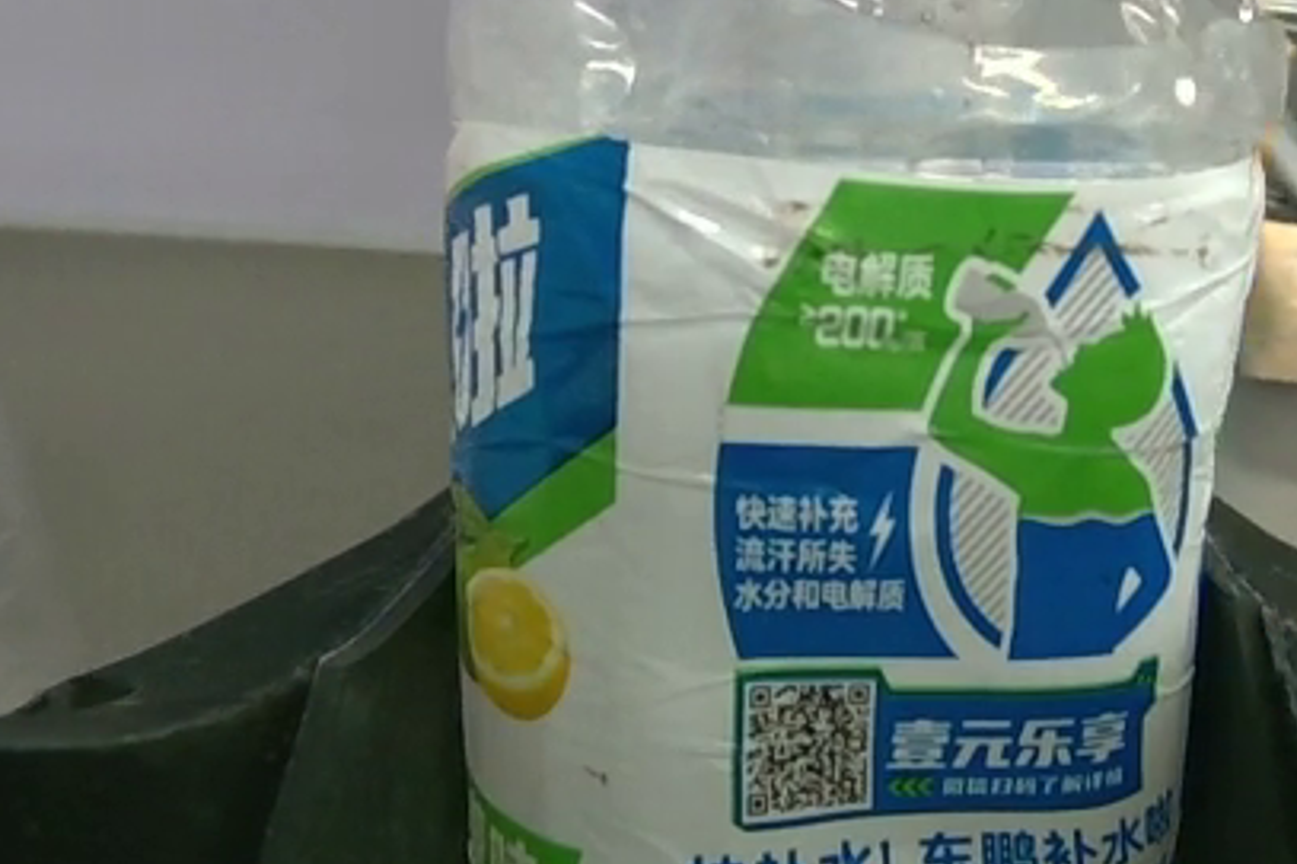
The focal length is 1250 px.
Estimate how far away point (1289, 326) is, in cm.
81.7
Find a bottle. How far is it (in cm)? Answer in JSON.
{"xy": [874, 74], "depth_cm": 7.9}
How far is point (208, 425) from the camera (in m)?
0.659
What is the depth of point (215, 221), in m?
0.823
